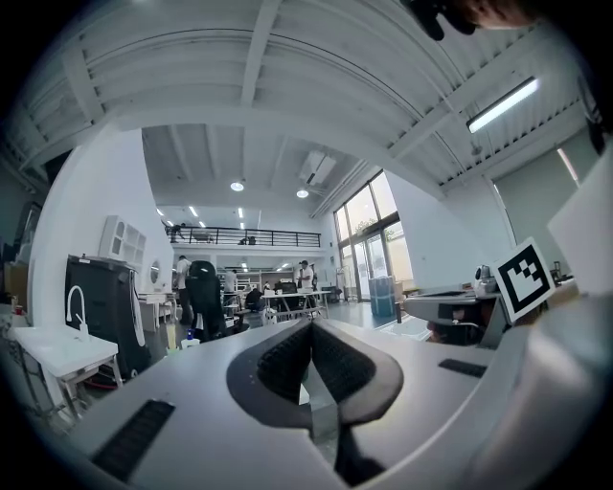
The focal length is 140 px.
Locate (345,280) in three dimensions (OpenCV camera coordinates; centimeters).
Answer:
(163.6, 149.0, 607.6)

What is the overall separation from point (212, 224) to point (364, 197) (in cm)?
850.7

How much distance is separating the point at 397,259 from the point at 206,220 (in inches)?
377.35

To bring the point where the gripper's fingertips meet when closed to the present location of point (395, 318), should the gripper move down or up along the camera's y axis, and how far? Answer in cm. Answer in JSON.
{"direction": "down", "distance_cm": 145.8}

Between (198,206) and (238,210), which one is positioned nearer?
(198,206)

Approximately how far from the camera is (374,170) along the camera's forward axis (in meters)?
4.465

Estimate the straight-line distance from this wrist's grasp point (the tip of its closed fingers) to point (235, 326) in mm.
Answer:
1700

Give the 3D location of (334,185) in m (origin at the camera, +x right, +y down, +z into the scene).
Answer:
(1.132, -2.578, 5.704)

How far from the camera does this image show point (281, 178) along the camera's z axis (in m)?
6.646

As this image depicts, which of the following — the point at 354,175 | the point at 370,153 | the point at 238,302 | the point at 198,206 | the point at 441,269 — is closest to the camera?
the point at 370,153

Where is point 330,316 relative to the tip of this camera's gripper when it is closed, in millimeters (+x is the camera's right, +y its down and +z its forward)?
(605, 1784, 3452)

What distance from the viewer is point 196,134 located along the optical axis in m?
3.879

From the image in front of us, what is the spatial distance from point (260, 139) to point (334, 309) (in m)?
6.757

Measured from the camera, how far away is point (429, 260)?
9.113 feet

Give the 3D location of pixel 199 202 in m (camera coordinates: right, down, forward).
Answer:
(-5.330, -2.198, 6.009)

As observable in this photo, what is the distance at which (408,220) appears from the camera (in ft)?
10.896

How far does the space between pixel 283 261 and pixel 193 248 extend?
14.328ft

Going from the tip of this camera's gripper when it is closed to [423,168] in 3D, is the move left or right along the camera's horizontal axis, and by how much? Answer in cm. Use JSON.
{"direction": "right", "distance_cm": 208.1}

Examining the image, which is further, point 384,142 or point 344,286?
point 344,286

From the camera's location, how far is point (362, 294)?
519.4 cm

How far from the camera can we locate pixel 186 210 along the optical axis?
6447 millimetres

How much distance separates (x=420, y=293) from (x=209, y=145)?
8.407m

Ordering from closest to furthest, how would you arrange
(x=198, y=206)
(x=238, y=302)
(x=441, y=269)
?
(x=441, y=269), (x=238, y=302), (x=198, y=206)

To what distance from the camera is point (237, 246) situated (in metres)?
6.206

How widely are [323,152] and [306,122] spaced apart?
4817 mm

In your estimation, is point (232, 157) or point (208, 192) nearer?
point (232, 157)

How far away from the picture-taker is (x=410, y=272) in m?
3.531
